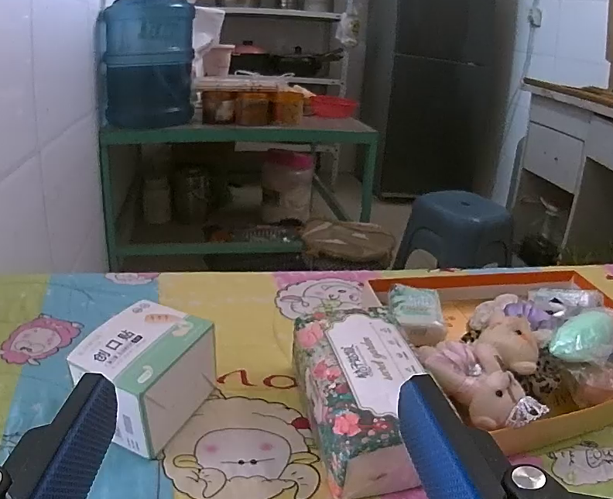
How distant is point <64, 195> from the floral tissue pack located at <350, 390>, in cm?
85.4 centimeters

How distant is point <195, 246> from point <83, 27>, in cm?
77.2 centimeters

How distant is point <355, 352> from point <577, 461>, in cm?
20.2 centimeters

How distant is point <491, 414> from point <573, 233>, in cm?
130.6 centimeters

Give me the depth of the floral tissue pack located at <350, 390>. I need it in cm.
29.7 centimeters

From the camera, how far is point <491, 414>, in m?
0.302 meters

